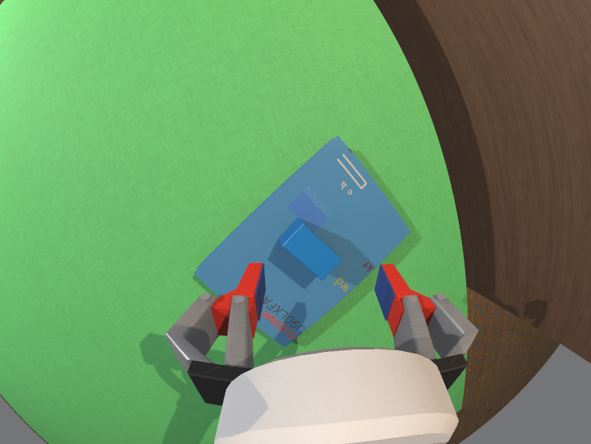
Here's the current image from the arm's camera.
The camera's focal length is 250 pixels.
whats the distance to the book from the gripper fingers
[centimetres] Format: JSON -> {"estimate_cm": 8.7}
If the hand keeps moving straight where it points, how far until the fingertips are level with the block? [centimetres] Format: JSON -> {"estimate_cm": 5.2}
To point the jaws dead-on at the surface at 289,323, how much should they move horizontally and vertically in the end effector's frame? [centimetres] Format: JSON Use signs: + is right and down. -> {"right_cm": -2.2, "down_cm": 9.8}
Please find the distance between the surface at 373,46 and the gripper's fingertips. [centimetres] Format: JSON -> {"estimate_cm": 22.8}
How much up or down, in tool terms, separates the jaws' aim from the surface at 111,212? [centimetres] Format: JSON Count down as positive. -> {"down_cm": -1.3}
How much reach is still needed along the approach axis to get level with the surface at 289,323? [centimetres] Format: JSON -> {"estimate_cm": 5.7}
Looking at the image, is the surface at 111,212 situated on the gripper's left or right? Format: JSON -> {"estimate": "left"}
